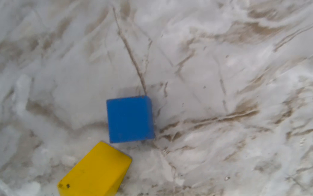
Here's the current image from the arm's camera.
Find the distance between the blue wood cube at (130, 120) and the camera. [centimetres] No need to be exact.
15 cm.
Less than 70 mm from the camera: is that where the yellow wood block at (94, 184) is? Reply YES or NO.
NO.
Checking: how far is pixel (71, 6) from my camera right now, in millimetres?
196 mm.
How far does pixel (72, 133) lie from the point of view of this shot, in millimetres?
177 mm.
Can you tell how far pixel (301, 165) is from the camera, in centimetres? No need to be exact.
13 cm.
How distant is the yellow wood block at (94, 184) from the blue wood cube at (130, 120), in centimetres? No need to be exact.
5 cm.
